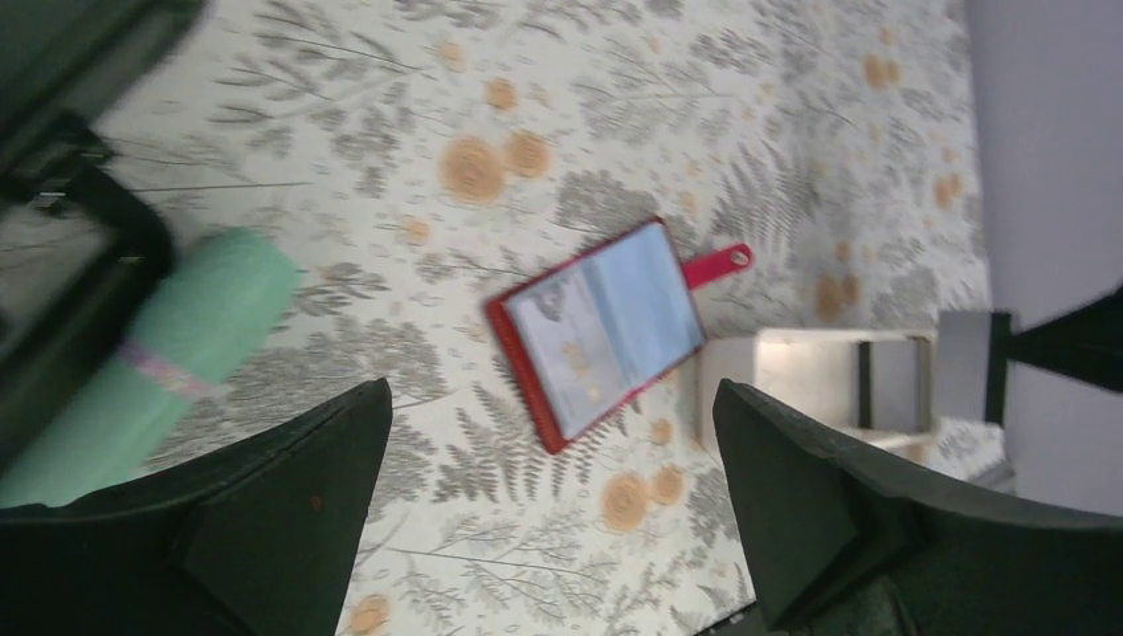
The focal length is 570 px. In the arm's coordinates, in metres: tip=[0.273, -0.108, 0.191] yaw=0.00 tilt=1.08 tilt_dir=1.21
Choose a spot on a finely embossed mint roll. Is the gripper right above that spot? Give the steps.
Finely embossed mint roll: pixel (208, 317)
Going straight down, the gripper lands at: (370, 385)
Gap right in the picture ≈ -0.076 m
Gap up in the picture ≈ 0.028 m
Picture right, in the arm's axes = (cos(yaw), sin(yaw)) = (cos(0.00), sin(0.00)) = (1.000, 0.000)
Picture up, in the arm's axes = (-sin(yaw), cos(yaw)) = (0.000, 1.000)
Move = gap right · picture right + gap up · picture up = -0.076 · (1.000, 0.000) + 0.028 · (0.000, 1.000) = (-0.076, 0.028) m
New position = tip + move = (0.273, -0.108) + (-0.076, 0.028) = (0.197, -0.080) m
Distance to move = √((-0.076)² + 0.028²) = 0.081 m
Lined up (within 0.02 m)? 0.081 ≥ 0.02, so no
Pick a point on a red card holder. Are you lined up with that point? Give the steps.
Red card holder: pixel (727, 261)
Going straight down, the gripper lands at: (370, 385)
Gap right in the picture ≈ 0.253 m
Gap up in the picture ≈ 0.092 m
Picture right, in the arm's axes = (cos(yaw), sin(yaw)) = (cos(0.00), sin(0.00)) = (1.000, 0.000)
Picture up, in the arm's axes = (-sin(yaw), cos(yaw)) = (0.000, 1.000)
Move = gap right · picture right + gap up · picture up = 0.253 · (1.000, 0.000) + 0.092 · (0.000, 1.000) = (0.253, 0.092) m
New position = tip + move = (0.273, -0.108) + (0.253, 0.092) = (0.526, -0.016) m
Distance to move = √(0.253² + 0.092²) = 0.269 m
Lined up (within 0.02 m)? 0.269 ≥ 0.02, so no
